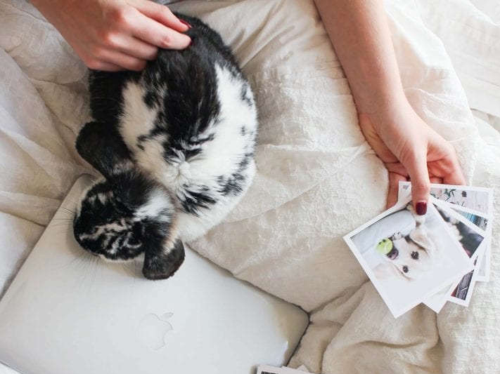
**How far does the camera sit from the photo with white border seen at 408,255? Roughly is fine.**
626 millimetres, roughly.

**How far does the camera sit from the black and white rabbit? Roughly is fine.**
584 millimetres, roughly.

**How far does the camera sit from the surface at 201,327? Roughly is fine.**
644 millimetres, roughly.

